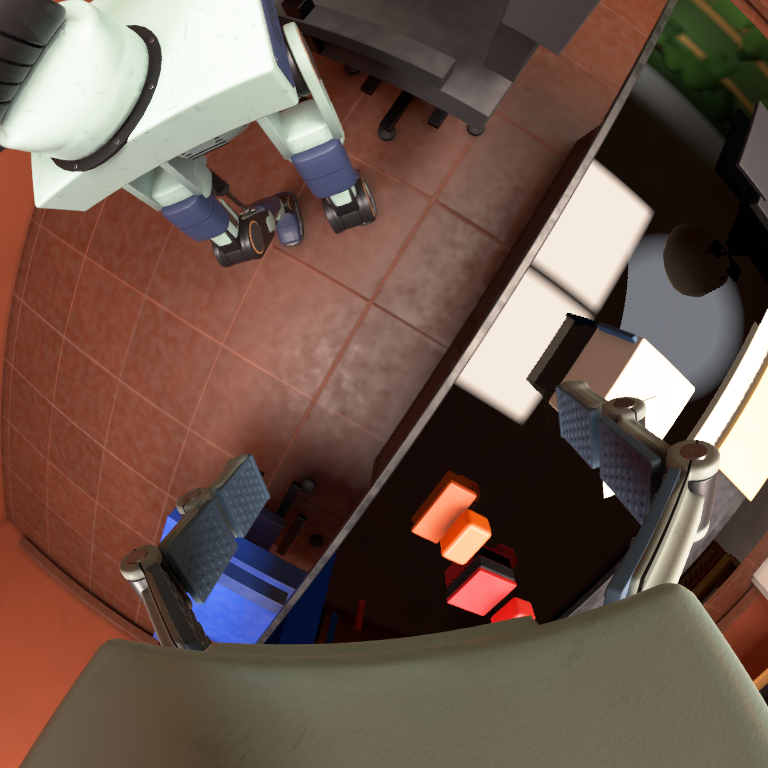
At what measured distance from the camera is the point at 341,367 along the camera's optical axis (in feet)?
4.418

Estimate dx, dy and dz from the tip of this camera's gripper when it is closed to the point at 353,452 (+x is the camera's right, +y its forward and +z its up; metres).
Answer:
(-0.122, 1.270, -0.227)

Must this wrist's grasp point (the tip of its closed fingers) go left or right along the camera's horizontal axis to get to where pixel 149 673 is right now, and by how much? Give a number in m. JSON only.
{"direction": "left", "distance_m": 0.043}

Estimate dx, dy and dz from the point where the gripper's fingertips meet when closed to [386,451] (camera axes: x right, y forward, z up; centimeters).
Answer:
(-0.1, 108.4, -19.0)

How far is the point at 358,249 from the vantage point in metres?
1.228

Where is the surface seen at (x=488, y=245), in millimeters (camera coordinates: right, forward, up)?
(342, 1197, 453)

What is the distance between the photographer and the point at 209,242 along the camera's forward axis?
1.243m

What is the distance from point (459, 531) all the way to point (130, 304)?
4.848 feet

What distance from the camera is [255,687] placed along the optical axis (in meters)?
0.037

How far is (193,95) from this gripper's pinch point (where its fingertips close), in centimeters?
29.7

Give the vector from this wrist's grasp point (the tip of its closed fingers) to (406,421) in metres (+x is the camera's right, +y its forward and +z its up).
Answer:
(0.062, 1.053, -0.090)

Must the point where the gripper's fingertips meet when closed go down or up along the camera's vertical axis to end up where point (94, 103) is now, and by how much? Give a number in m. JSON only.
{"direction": "up", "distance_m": 0.235}

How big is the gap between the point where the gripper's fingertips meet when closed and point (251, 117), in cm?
31.6

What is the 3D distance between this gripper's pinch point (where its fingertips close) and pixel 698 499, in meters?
0.118

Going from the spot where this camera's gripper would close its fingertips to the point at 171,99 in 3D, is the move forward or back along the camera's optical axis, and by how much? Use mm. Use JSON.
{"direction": "forward", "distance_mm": 50}

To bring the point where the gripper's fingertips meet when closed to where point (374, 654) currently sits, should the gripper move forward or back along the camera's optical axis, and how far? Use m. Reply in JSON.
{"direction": "back", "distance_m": 0.127}

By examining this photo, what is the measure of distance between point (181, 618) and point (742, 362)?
79.6cm

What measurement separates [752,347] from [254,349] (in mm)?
1418

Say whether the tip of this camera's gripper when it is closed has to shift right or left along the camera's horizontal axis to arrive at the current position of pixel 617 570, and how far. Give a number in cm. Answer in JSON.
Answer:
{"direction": "right", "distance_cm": 3.5}

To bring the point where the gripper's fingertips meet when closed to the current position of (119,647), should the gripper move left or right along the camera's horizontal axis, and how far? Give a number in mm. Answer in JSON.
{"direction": "left", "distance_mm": 53}
